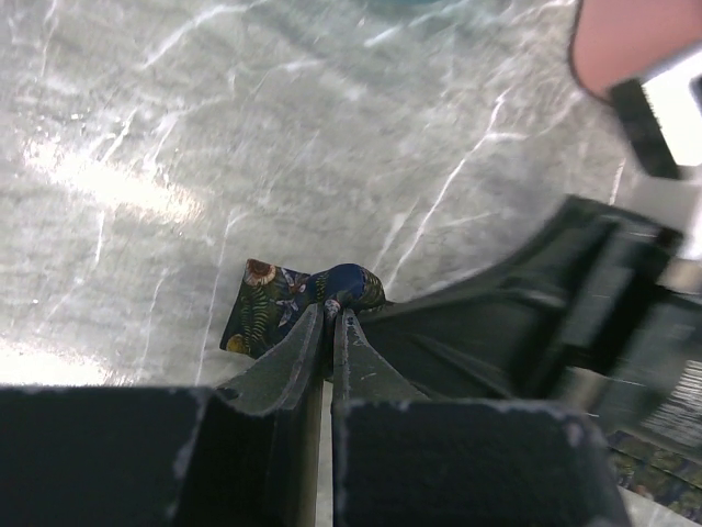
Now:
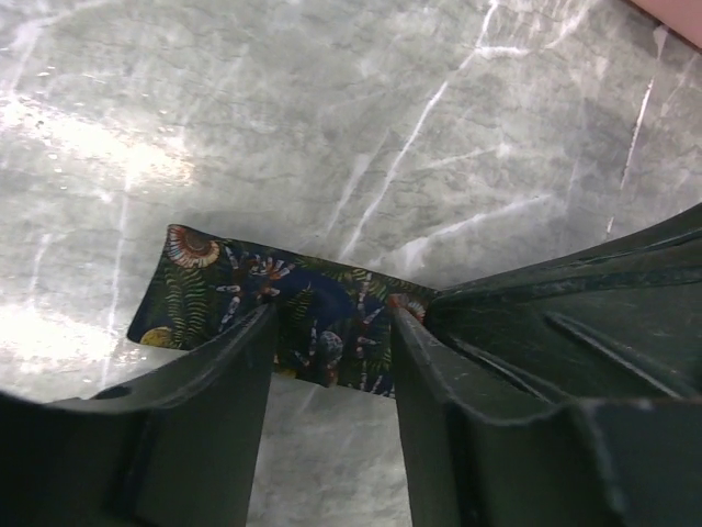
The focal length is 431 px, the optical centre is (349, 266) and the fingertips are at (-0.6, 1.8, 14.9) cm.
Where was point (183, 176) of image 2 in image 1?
[267, 227]
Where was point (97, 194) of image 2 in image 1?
[204, 239]
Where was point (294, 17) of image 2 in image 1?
[353, 110]
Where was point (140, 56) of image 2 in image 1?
[243, 138]
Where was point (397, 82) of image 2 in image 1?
[427, 159]
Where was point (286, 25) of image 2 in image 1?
[347, 116]
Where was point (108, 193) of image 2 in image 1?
[211, 238]
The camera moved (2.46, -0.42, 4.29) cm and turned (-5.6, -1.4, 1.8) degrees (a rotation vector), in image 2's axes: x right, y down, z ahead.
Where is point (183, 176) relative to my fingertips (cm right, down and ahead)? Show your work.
In image 1: (267, 227)
Lens distortion: small
Without the rotation = (267, 227) rotated by (5.6, 1.4, -1.8) degrees = (275, 187)
Disparity in x = 275 - 183 = 92 px
Pixels from centre = 275 - 349 = -74 px
Depth = (focal length * move right - pixels from centre * move ahead) / disparity = (431 * 2.46 - (-74) * 4.29) / 92 = (1060.26 - (-317.46)) / 92 = 1377.72 / 92 = 15.0 cm
Right of the camera = (x - centre x) * depth / focal length = (183 - 349) * 15.0 / 431 = -5.8 cm
Down from the camera = (y - centre y) * depth / focal length = (176 - 266) * 15.0 / 431 = -3.1 cm
From the fingertips = (right, down, depth) - fingertips = (-5.8, -3.1, 15.0) - (-0.6, 1.8, 14.9) = (-5.2, -4.9, 0.1) cm
If I closed now, would that point be between the fingertips? no
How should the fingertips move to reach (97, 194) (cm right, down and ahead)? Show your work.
In image 1: (204, 239)
Lens distortion: small
Without the rotation = (204, 239) rotated by (5.6, 1.4, -1.8) degrees = (213, 201)
Disparity in x = 213 - 97 = 116 px
Pixels from centre = 213 - 349 = -136 px
Depth = (focal length * move right - pixels from centre * move ahead) / disparity = (431 * 2.46 - (-136) * 4.29) / 116 = (1060.26 - (-583.44)) / 116 = 1643.7 / 116 = 14.2 cm
Right of the camera: about -8.5 cm
Down from the camera: about -2.4 cm
From the fingertips = (right, down, depth) - fingertips = (-8.5, -2.4, 14.2) - (-0.6, 1.8, 14.9) = (-7.9, -4.2, -0.7) cm
If I closed now, would that point be between the fingertips? no
